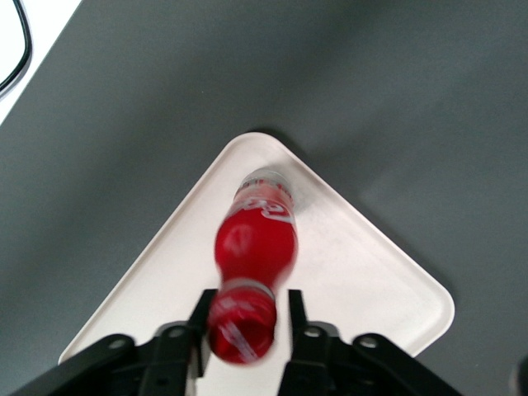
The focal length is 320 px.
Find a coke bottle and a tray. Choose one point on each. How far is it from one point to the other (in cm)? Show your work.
Coke bottle: pixel (255, 238), depth ≈ 16.5 cm
Tray: pixel (363, 273), depth ≈ 30.0 cm
Offset across the image ≈ 10.9 cm
Depth offset = 30.0 - 16.5 = 13.5 cm
Distance = √(offset across the image² + depth offset²) = √(10.9² + 13.5²) = 17.4 cm
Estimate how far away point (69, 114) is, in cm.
30.2
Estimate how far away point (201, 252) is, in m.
0.316
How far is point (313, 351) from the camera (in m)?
0.096
